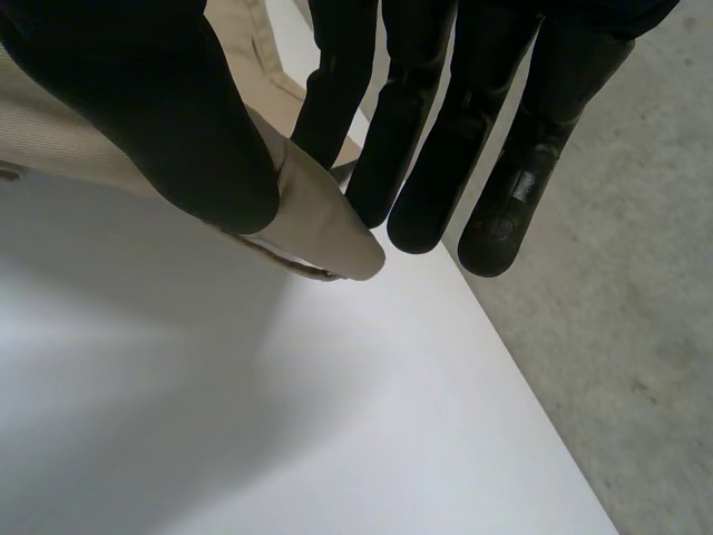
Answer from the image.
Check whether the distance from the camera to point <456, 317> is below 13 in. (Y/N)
N
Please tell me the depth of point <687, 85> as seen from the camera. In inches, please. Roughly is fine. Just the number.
18
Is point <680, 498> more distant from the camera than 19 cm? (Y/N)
Y
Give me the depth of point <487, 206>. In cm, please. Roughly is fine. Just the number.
12
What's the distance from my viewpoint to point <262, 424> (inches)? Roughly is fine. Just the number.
9
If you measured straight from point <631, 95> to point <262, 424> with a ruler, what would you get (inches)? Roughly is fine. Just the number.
21
